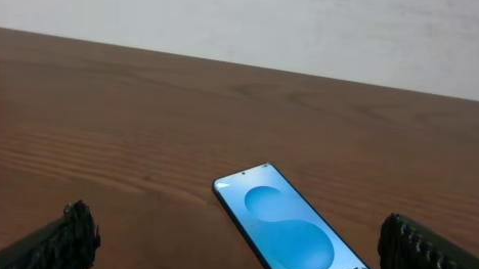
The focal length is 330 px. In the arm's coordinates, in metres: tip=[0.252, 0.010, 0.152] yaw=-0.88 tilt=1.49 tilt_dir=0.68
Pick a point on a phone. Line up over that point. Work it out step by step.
Phone: at (295, 243)
Going straight down, the gripper lands: below the picture
Offset right in the picture ~ 0.069 m
Offset up in the picture ~ 0.121 m
Picture right, in the arm's axes = (cos(yaw), sin(yaw)) = (cos(-0.88), sin(-0.88)) = (0.637, -0.771)
Picture up, in the arm's axes = (-sin(yaw), cos(yaw)) = (0.771, 0.637)
Move = offset right * picture right + offset up * picture up = 0.069 * (0.637, -0.771) + 0.121 * (0.771, 0.637) = (0.137, 0.024) m
Goal = tip + move = (0.252, 0.010) + (0.137, 0.024) = (0.389, 0.034) m
Length of the move = sqrt(0.137**2 + 0.024**2) = 0.139 m
Already lined up (within 0.02 m)? 0.139 >= 0.02, so no
